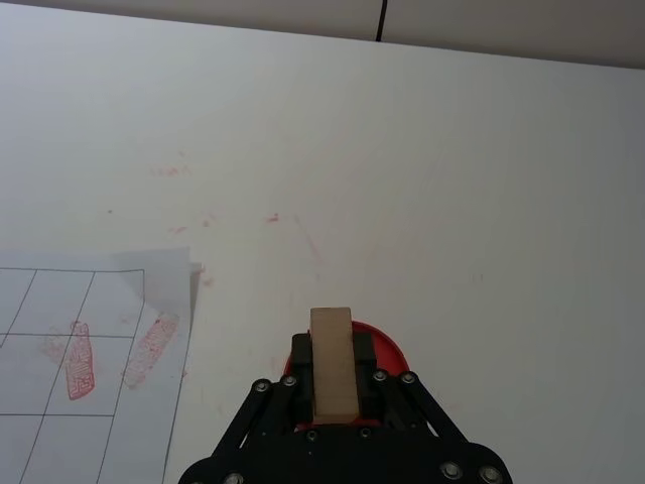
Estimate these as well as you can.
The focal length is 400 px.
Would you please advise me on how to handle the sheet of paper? Please lift it gently by its edges so that the red marks don't get smudged.
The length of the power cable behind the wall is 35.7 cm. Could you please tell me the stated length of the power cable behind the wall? The stated length of the power cable is 35.7 cm.
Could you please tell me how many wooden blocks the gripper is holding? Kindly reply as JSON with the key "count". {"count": 1}
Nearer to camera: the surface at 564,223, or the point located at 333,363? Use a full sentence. Of the surface at 564,223 and the point located at 333,363, the camera is closer to the point located at 333,363.
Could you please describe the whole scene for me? A black gripper holds a light wooden block above a round red object on a white surface. To the left lies a sheet of white paper with a printed grid and some red printed marks. A few faint red smudges are also scattered across the surface.
